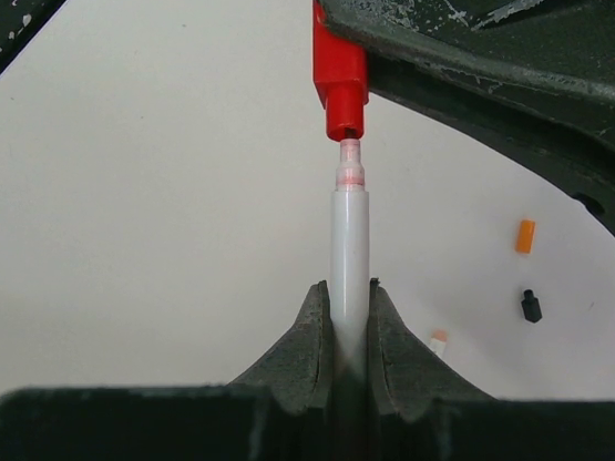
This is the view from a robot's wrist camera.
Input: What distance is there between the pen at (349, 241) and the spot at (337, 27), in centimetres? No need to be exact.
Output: Approx. 5 centimetres
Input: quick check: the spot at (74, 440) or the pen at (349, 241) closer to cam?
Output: The spot at (74, 440)
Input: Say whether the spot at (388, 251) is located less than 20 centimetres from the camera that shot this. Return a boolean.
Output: False
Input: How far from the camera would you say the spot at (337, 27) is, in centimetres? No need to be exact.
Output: Approx. 11 centimetres
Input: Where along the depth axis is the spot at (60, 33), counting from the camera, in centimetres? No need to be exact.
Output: Approx. 27 centimetres
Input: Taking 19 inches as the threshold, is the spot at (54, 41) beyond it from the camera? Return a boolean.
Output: False
